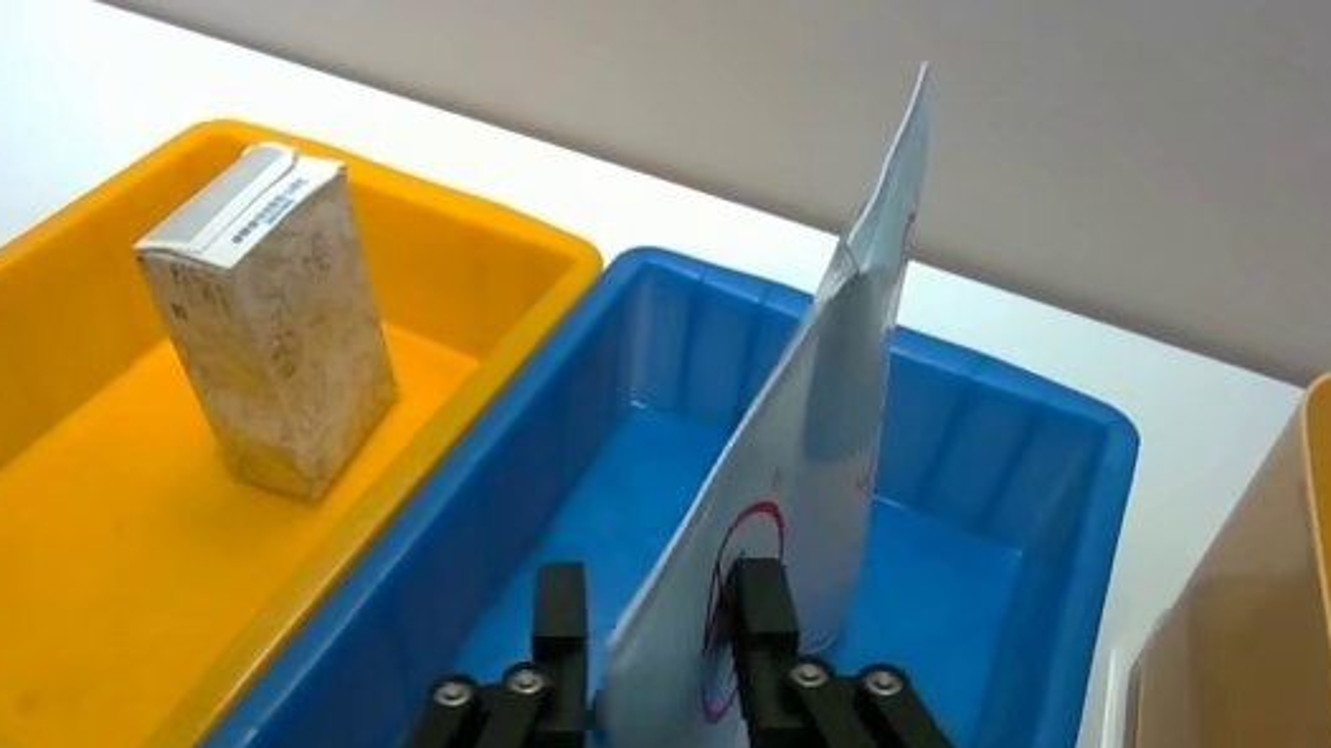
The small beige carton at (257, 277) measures 6.6 centimetres across.
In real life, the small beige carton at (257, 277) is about 10.5 centimetres long.
